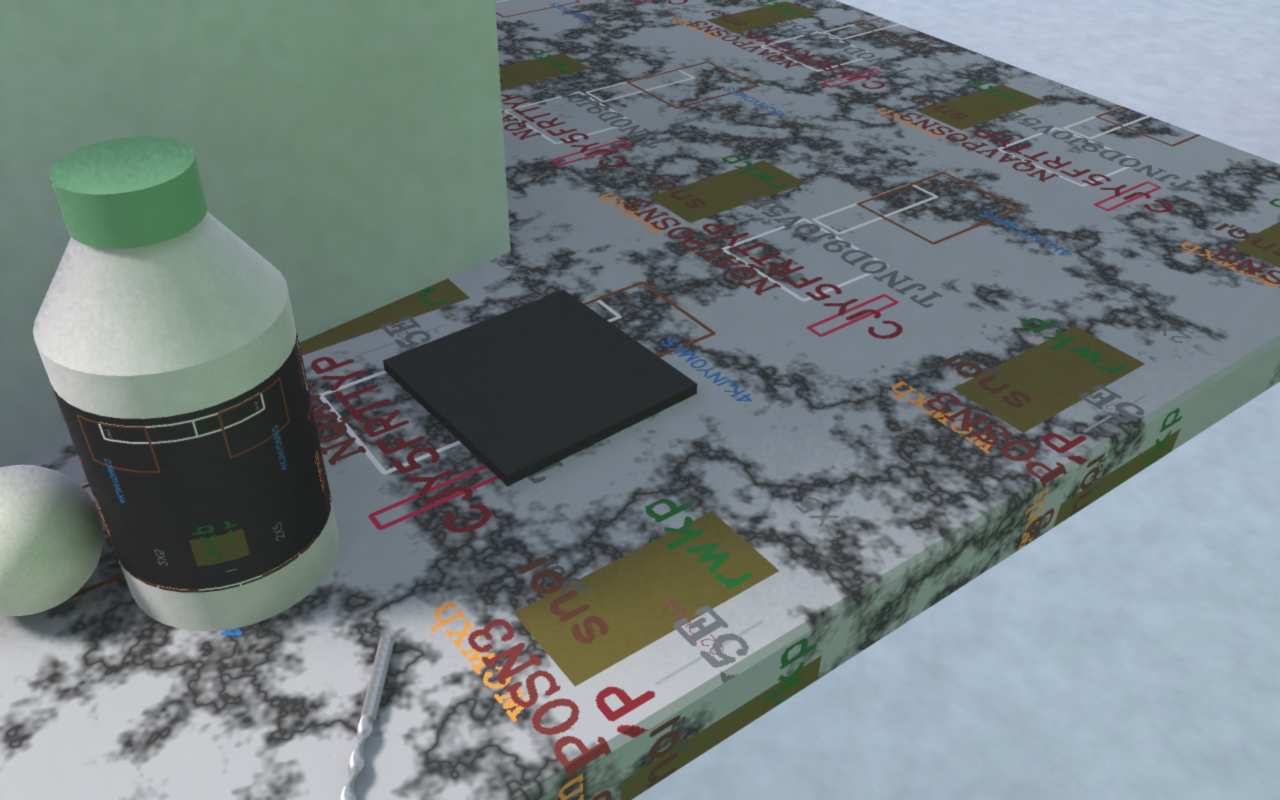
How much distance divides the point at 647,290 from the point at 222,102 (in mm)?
171

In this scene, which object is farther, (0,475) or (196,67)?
(196,67)

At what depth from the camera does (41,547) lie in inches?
10.84

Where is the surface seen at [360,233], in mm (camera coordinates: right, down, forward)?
(-102, -61, 399)

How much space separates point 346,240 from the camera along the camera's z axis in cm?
39.6

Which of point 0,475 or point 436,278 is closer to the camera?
point 0,475

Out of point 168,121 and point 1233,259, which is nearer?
point 168,121

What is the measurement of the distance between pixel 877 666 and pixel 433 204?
113.4 centimetres

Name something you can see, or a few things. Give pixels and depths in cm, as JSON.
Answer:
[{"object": "bottle", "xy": [184, 392], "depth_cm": 24.7}]

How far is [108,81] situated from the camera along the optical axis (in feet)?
1.025

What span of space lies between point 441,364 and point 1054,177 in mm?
318

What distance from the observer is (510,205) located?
0.491 m

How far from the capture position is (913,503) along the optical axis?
33.7 centimetres

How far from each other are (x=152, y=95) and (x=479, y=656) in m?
0.192

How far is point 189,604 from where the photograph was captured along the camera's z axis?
285 millimetres

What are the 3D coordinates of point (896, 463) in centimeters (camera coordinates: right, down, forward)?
(8.3, 2.1, 35.2)

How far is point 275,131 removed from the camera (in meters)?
0.357

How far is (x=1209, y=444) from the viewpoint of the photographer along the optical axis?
1774 millimetres
